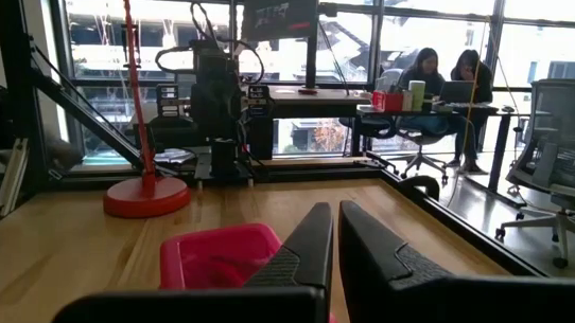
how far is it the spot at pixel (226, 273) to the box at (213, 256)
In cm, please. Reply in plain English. The 3D distance between the spot at pixel (226, 273) and the box at (213, 256) comes to 2.4 cm.
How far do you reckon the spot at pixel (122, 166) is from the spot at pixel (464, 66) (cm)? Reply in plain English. distance from the spot at pixel (122, 166) to the spot at pixel (464, 66) is roughly 272.5 cm
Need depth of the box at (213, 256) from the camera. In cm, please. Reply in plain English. The scene depth at the box at (213, 256) is 39.4 cm.
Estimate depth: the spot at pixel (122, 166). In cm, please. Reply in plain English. The spot at pixel (122, 166) lies at roughly 77.6 cm from the camera.
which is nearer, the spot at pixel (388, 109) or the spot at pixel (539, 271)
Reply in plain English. Out of the spot at pixel (388, 109) and the spot at pixel (539, 271), closest to the camera is the spot at pixel (539, 271).
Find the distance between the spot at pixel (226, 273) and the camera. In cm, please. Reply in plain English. The spot at pixel (226, 273) is at a depth of 39.2 cm.
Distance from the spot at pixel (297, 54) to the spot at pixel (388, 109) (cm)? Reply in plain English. The segment joining the spot at pixel (388, 109) and the spot at pixel (297, 54) has a length of 117.9 cm.
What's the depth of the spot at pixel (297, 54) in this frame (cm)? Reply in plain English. The estimated depth of the spot at pixel (297, 54) from the camera is 318.0 cm.
